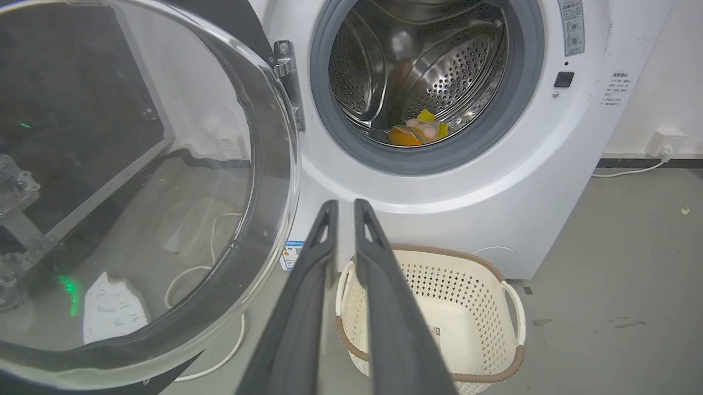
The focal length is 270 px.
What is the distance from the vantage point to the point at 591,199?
876 mm

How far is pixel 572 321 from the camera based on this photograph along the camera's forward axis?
57.1 cm

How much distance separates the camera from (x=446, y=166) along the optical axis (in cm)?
49.0

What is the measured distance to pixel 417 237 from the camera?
22.66 inches

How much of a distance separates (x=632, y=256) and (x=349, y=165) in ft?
2.688

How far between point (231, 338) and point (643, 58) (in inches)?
34.38

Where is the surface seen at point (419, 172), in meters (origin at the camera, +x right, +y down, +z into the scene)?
(0.130, -0.035, 0.503)

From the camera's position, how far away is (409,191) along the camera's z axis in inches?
20.70

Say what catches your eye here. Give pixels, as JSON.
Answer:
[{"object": "door", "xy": [137, 181]}]

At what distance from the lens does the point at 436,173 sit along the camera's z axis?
1.639 ft

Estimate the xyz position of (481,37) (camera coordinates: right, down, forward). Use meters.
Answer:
(0.324, -0.378, 0.643)

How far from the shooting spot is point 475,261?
1.773ft

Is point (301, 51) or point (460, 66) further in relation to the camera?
point (460, 66)

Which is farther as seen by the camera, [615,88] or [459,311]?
[459,311]

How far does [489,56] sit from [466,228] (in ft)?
1.415

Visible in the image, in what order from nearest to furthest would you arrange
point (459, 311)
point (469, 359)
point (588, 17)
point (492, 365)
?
point (588, 17) < point (492, 365) < point (469, 359) < point (459, 311)

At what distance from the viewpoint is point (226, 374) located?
0.532m

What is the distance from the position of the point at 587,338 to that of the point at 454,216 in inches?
15.49
